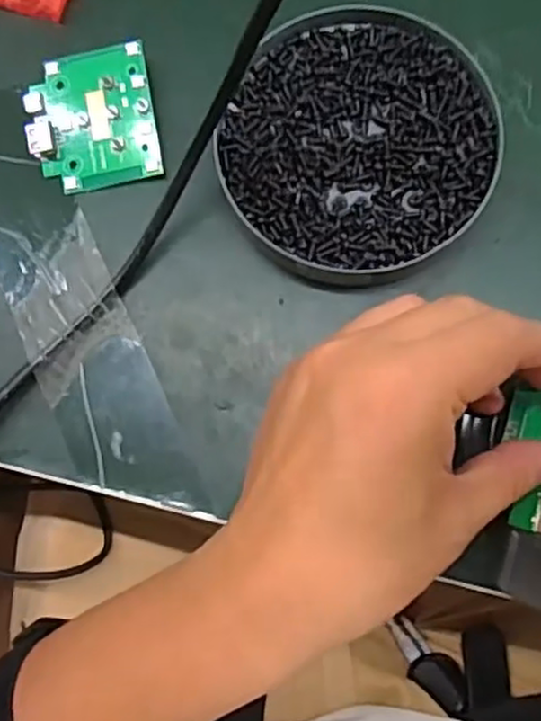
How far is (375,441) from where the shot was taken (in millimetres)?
212

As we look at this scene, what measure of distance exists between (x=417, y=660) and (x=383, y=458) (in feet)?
1.037

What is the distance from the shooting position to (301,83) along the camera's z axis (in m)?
0.297

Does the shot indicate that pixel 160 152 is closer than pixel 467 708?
Yes

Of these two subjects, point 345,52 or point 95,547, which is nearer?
point 345,52

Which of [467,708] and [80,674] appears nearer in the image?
[80,674]

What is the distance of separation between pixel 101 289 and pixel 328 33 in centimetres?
14.5

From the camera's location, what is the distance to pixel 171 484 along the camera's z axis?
290mm

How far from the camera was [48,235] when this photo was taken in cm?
30.8

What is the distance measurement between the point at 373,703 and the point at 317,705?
3.4 cm

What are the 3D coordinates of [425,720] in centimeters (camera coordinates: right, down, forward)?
(8.5, 19.9, 40.6)

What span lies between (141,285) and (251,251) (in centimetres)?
4.8

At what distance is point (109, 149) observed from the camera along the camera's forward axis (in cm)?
30.8

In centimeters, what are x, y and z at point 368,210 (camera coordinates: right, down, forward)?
(3.9, -6.0, 28.8)

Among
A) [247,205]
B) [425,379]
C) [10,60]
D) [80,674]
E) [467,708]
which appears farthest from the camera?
[467,708]

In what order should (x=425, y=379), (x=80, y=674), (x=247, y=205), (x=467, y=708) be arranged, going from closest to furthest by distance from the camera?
(x=425, y=379), (x=80, y=674), (x=247, y=205), (x=467, y=708)

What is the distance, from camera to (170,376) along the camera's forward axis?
295 mm

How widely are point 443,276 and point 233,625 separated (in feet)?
0.527

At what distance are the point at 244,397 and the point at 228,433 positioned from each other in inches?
0.63

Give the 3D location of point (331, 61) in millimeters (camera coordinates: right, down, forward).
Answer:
(25, -126, 299)

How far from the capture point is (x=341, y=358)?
0.743ft

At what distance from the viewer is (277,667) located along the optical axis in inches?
8.69

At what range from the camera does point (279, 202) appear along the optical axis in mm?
285
